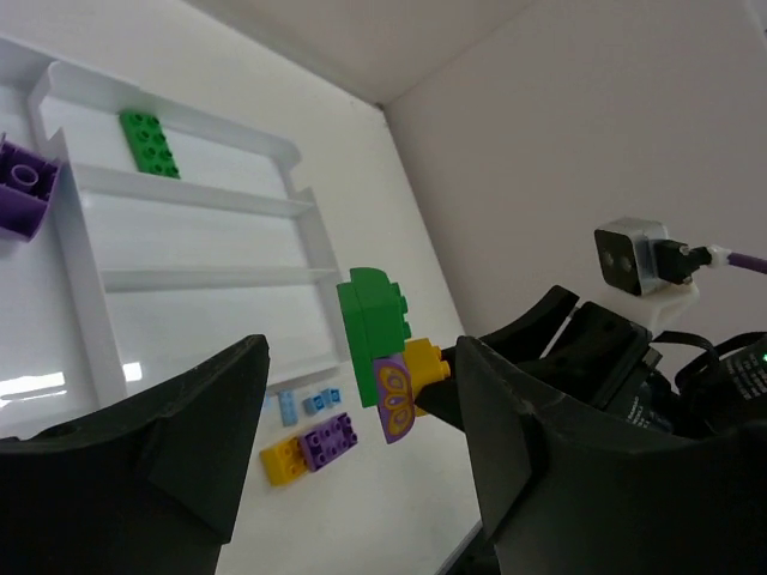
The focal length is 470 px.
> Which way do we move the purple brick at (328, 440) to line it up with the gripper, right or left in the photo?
Right.
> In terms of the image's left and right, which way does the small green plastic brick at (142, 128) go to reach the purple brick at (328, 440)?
Right.
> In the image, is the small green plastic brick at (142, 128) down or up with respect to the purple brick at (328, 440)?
Up.
